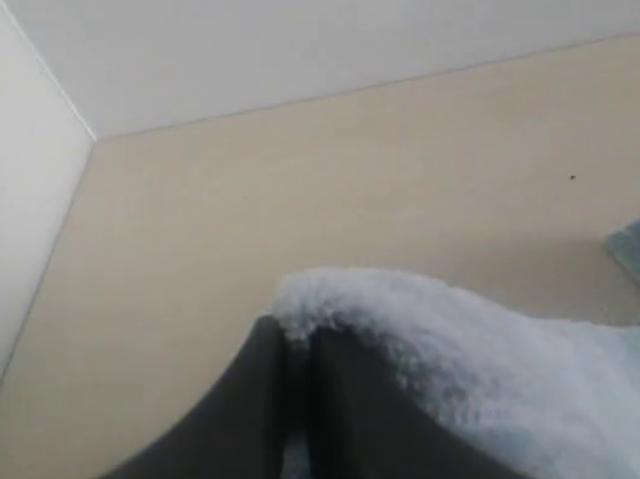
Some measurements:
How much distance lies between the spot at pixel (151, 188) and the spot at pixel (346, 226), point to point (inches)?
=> 10.9 in
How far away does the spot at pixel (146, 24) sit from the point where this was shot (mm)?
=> 697 mm
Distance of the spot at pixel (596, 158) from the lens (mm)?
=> 598 mm
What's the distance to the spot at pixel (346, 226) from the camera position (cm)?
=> 62.8 cm
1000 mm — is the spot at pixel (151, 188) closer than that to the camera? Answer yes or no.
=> yes
